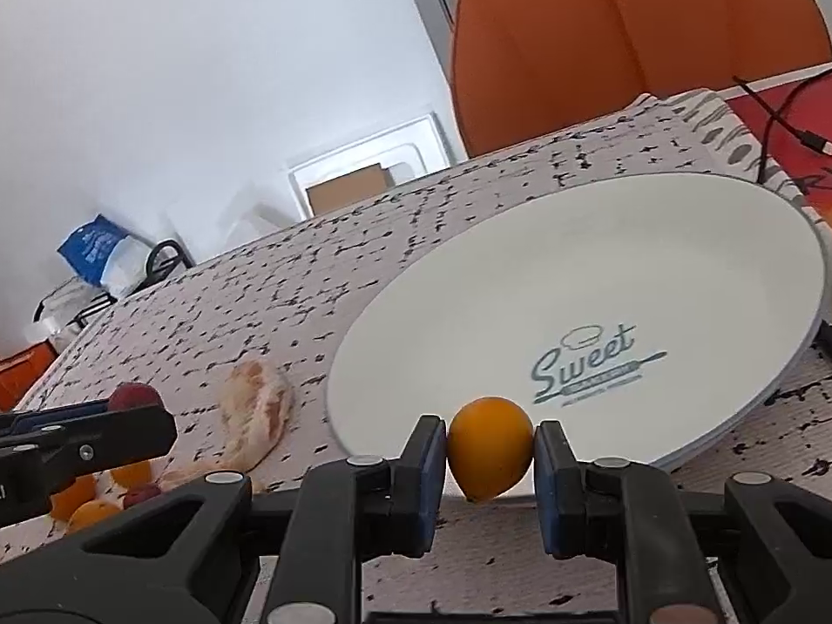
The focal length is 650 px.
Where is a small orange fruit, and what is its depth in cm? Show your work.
Pixel: (487, 435)
Endpoints: (490, 397), (490, 499)
Apparent size = 499 - 397 = 102 px
Actual size ~ 2.1 cm
Distance from the camera = focal length * actual size / apparent size = 650 * 2.1 / 102 = 13.4 cm
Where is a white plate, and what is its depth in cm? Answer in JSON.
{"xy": [642, 309], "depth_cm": 28.0}
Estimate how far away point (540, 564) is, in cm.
19.3
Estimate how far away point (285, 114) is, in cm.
177.3
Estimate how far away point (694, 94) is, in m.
0.513
